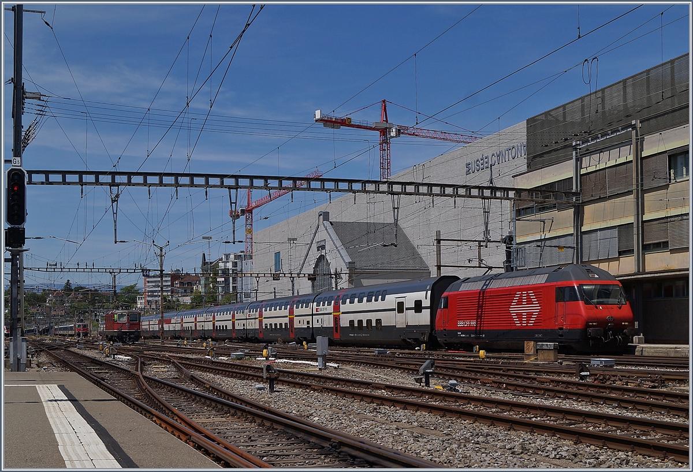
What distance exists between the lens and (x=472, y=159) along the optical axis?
185 feet

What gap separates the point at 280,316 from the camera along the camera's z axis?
4978cm

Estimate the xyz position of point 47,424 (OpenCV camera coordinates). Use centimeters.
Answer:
(-502, 317, 1150)

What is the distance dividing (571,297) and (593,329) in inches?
51.7

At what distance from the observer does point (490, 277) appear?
29422mm

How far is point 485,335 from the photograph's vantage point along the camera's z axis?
93.6 ft

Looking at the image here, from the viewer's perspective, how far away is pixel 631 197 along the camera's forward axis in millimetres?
37125

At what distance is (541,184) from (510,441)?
36.9 metres

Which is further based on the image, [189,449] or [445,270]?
[445,270]

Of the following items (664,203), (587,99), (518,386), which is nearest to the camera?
(518,386)

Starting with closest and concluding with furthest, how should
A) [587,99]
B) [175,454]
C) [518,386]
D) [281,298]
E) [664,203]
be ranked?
1. [175,454]
2. [518,386]
3. [664,203]
4. [587,99]
5. [281,298]

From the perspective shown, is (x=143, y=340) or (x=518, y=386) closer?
(x=518, y=386)

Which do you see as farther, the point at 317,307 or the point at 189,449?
the point at 317,307

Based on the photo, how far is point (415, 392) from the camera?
1555 cm

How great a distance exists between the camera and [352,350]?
3559 cm

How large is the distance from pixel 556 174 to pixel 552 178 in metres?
0.50

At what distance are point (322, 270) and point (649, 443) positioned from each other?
7044cm

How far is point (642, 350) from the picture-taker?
28.9 m

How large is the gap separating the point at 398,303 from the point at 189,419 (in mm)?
22967

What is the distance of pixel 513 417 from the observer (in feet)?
37.8

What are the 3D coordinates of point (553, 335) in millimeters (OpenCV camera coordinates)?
(7586, 3640, 25062)

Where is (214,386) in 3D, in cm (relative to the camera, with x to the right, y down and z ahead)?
(-344, 393, 1784)

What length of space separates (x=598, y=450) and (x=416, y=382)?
29.2ft
